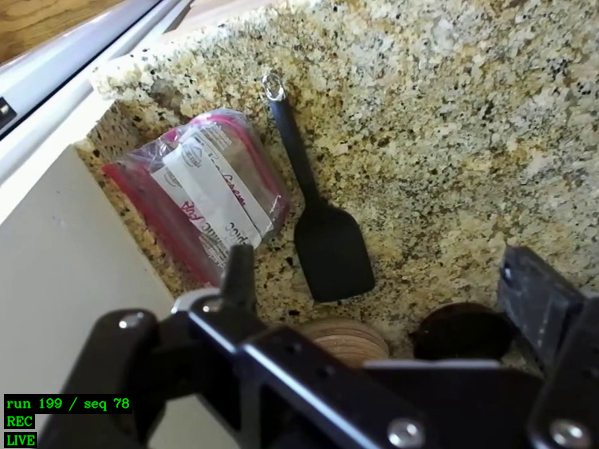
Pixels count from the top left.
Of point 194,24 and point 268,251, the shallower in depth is point 194,24.
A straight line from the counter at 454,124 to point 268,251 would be 298 millimetres long.
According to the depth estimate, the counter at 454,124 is 558 millimetres from the camera.
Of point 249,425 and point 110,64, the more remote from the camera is point 110,64.
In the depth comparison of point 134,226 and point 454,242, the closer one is point 134,226.
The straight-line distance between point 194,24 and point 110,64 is 103 millimetres.
